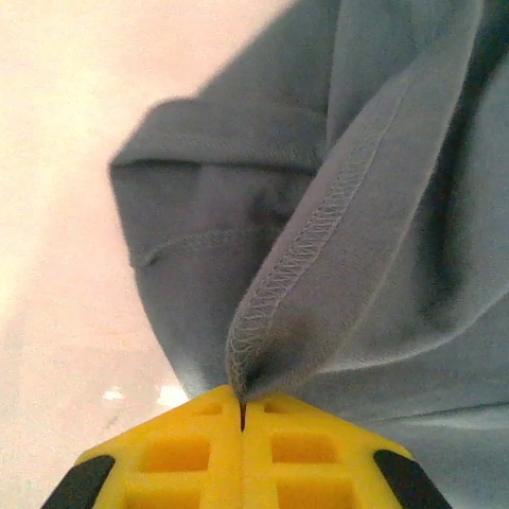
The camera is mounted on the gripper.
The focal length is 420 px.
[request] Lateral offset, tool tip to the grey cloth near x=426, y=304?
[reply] 6.7 cm to the right
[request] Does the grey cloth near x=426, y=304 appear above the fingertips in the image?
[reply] yes
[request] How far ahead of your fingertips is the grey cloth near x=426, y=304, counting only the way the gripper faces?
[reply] 6.0 cm
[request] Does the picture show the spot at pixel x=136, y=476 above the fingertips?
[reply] no
